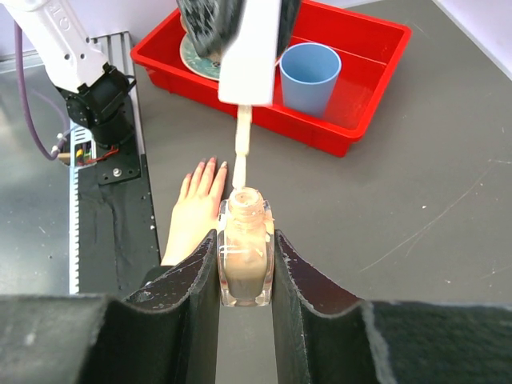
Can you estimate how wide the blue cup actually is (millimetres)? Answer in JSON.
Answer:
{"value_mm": 83}
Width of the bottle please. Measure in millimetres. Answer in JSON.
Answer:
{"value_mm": 20}
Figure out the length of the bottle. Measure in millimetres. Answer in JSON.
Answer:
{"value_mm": 45}
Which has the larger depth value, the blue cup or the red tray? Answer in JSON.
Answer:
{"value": "red tray"}
